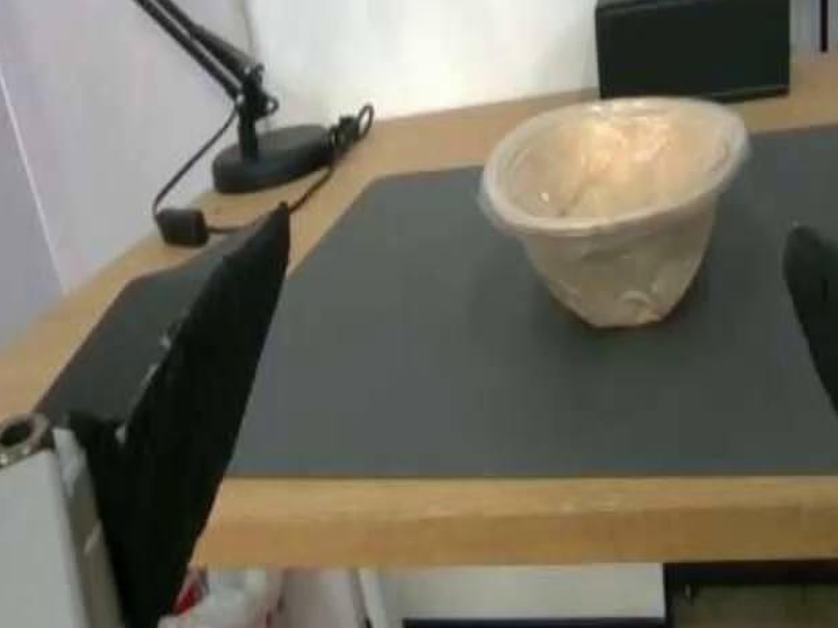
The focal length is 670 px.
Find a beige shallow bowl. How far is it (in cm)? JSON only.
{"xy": [607, 188], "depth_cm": 45.5}
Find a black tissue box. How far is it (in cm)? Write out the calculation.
Position in the image: (712, 41)
Opposite edges: (596, 44), (790, 31)
Size in pixels = sqrt((790 - 596)**2 + (44 - 31)**2) = 194 px
True size ~ 19.5 cm
Depth = focal length * true size / size in pixels = 670 * 19.5 / 194 = 67.3 cm
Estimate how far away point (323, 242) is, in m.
0.572
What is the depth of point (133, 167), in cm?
100.3
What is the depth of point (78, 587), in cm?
6.4
